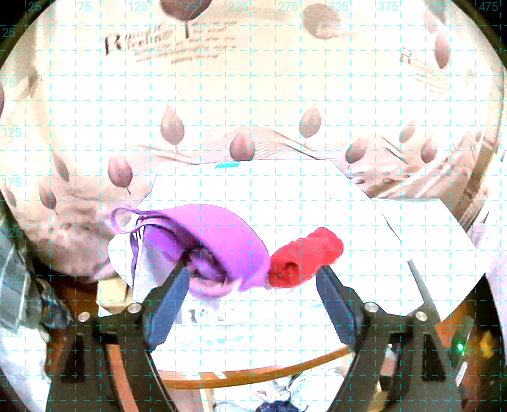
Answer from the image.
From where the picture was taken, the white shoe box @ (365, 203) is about 25.0cm away.
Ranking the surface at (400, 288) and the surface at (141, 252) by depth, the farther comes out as the surface at (400, 288).
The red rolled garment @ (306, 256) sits 23.8cm from the camera.
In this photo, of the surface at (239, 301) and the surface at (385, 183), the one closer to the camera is the surface at (239, 301).
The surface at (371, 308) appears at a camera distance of 6.7cm.
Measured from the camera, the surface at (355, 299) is 7.6cm away.
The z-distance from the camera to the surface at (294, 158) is 46.3cm.
